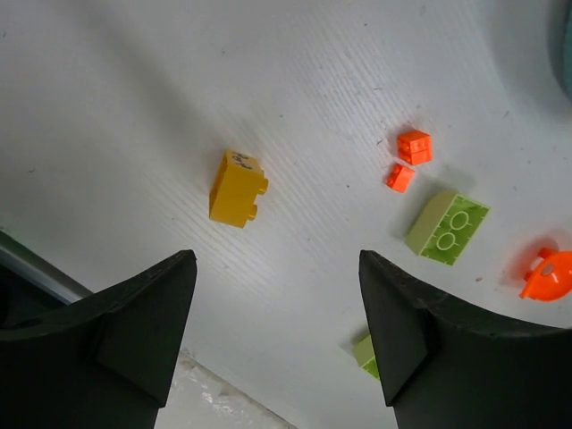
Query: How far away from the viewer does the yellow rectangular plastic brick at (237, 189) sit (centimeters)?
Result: 18.0cm
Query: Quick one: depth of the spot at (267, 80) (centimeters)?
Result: 18.8cm
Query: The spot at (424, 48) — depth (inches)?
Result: 7.8in
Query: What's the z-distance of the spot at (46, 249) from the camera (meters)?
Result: 0.203m
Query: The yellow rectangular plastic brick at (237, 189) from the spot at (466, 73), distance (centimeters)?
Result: 15.4cm
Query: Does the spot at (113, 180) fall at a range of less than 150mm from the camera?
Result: No
